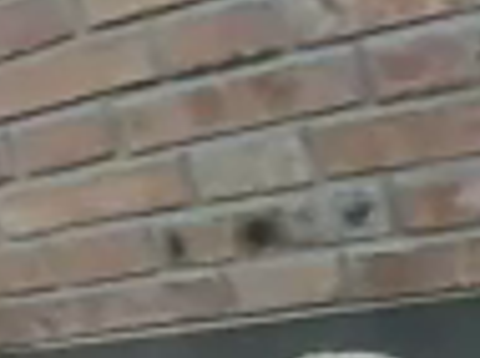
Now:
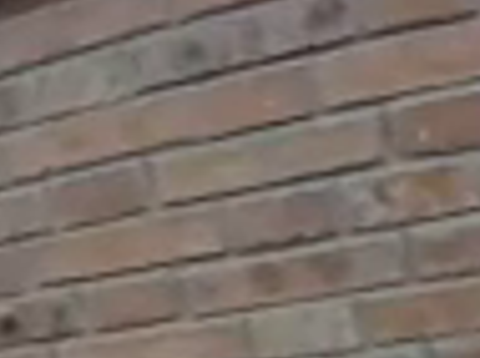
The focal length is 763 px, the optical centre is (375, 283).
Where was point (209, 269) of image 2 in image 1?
[143, 99]
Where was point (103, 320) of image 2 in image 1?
[34, 162]
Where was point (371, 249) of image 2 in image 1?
[321, 67]
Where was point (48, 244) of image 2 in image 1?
out of view
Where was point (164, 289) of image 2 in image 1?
[96, 125]
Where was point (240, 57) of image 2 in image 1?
out of view
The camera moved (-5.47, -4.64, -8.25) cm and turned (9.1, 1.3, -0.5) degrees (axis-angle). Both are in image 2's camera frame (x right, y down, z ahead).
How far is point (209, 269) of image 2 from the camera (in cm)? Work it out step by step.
In image 1: (143, 99)
Lens distortion: too large to triangulate
Estimated depth: about 74.5 cm
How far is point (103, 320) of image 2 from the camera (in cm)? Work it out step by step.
In image 1: (34, 162)
Lens distortion: too large to triangulate
Estimated depth: about 77.9 cm
